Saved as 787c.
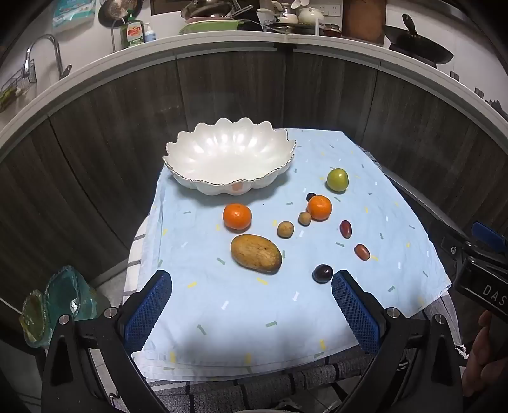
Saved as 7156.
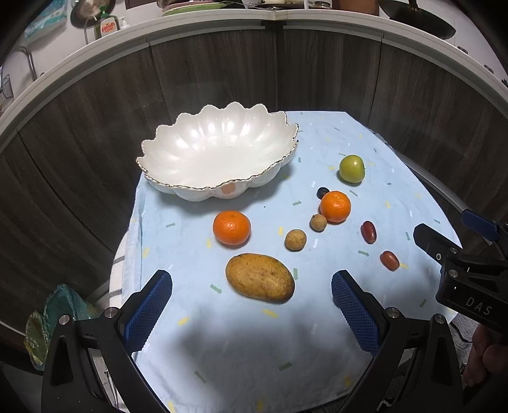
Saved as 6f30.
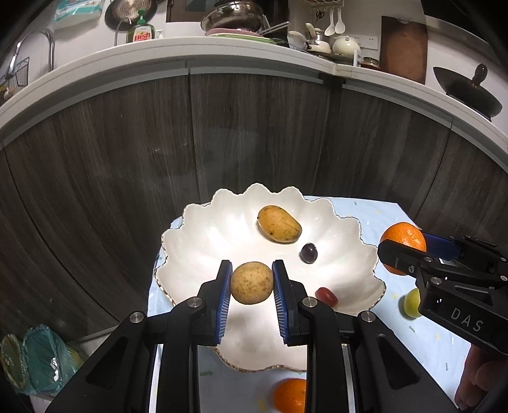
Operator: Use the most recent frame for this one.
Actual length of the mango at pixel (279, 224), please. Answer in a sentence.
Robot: The object referred to as the mango at pixel (279, 224) is roughly 77 millimetres long.
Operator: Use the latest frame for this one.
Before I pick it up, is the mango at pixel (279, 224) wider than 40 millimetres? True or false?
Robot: true
